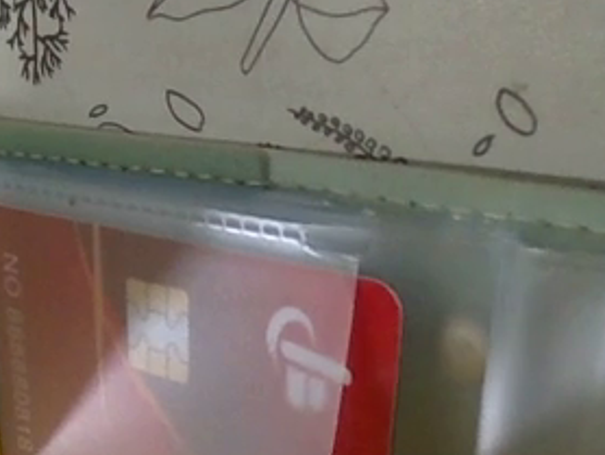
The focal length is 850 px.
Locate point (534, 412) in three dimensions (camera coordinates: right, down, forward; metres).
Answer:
(0.022, 0.018, 0.082)

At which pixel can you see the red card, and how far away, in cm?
(364,445), 8.9 cm

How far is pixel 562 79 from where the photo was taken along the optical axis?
0.075 m

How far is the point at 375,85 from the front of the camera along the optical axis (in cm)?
8.2

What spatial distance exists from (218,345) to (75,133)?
31 mm

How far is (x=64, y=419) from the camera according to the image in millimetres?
107

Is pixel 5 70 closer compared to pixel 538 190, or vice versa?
pixel 538 190

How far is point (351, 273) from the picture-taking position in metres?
0.086

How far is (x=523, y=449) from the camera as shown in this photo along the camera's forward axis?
83 mm

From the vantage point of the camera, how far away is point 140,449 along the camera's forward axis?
10.2 centimetres

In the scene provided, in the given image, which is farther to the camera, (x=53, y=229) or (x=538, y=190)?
(x=53, y=229)

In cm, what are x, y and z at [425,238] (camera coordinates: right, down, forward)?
(1.1, 0.1, 8.3)

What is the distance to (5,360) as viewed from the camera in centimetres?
10.8

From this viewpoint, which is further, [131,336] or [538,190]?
[131,336]

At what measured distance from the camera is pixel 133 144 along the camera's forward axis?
3.80 inches

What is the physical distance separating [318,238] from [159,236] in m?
0.019

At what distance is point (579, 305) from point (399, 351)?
1.8cm
